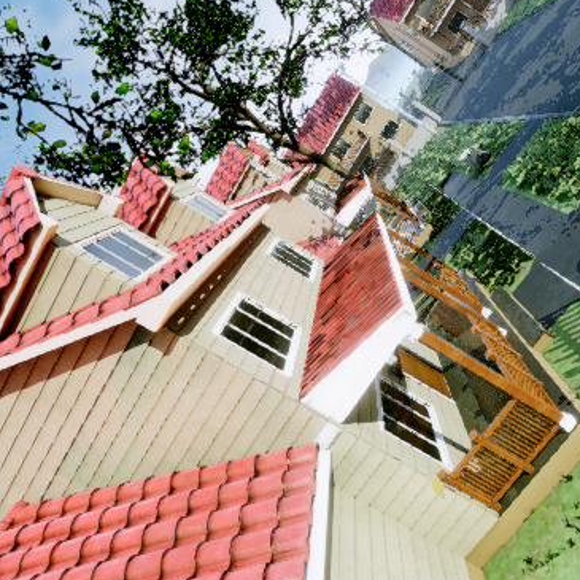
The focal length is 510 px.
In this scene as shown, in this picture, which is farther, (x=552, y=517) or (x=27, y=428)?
(x=27, y=428)

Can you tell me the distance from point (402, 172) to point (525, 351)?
31545mm

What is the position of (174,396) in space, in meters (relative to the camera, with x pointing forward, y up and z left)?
(7.60, -1.50, 1.63)

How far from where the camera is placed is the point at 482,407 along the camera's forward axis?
31.6 feet

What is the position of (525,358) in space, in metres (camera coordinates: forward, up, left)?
(9.10, -1.23, -4.34)

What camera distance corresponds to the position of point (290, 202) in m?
21.6

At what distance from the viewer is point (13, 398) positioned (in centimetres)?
788

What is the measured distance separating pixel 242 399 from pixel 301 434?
100 centimetres

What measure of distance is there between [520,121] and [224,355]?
16.9m

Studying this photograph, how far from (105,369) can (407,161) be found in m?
34.8

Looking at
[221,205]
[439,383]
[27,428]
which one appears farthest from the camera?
[221,205]

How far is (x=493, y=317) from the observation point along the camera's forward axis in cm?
1111

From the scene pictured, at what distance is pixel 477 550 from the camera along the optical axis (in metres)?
7.87

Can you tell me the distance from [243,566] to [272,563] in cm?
33

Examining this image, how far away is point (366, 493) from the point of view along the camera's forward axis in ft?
25.4

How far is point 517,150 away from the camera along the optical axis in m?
17.2

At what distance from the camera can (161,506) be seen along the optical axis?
23.6 feet

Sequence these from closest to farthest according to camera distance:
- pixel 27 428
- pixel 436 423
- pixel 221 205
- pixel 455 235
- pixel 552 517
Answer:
pixel 552 517
pixel 27 428
pixel 436 423
pixel 221 205
pixel 455 235

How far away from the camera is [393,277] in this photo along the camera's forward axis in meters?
7.96

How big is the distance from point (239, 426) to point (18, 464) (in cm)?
347

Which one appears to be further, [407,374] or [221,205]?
[221,205]

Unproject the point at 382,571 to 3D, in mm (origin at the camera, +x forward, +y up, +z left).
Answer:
(6790, -3628, -1227)

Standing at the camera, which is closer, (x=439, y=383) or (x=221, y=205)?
(x=439, y=383)
